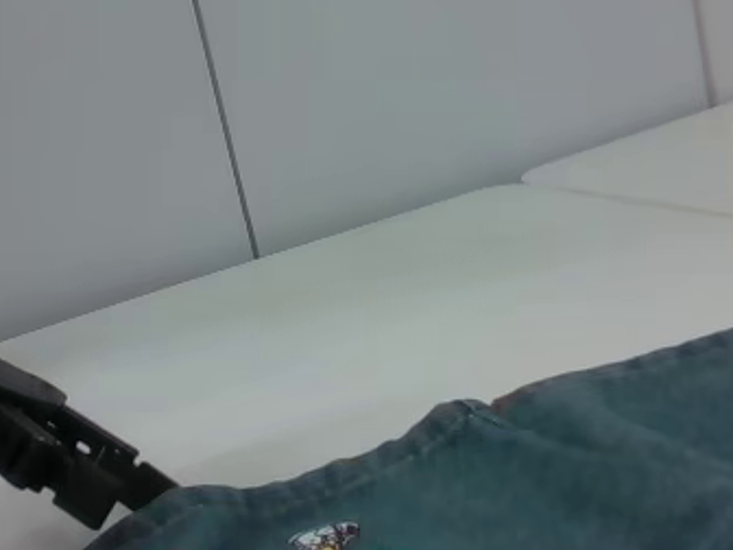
As for the spot at (496, 380) and the spot at (539, 217), the farther away is the spot at (539, 217).
Looking through the camera, the spot at (614, 27) is about 100.7 cm away.
From the camera's viewpoint, the closer of the spot at (452, 516) and the spot at (727, 280) is the spot at (452, 516).
Relative to the camera, the spot at (607, 16) sits at a depth of 100.4 cm.
From the viewpoint of this photo, the spot at (123, 86) is 86.2 cm away.
The distance of the spot at (614, 27) from the spot at (607, 16) is about 1.0 cm.
